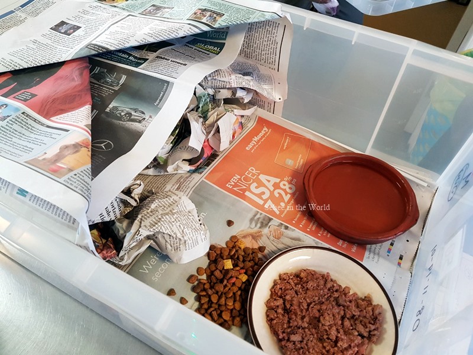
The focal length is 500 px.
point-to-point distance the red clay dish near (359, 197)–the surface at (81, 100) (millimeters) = 365
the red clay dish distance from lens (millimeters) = 653
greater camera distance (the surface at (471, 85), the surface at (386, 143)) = surface at (386, 143)
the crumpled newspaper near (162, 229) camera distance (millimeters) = 541
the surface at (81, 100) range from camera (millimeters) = 537
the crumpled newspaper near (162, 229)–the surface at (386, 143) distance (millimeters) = 347
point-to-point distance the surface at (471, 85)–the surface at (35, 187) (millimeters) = 494
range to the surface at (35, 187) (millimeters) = 450
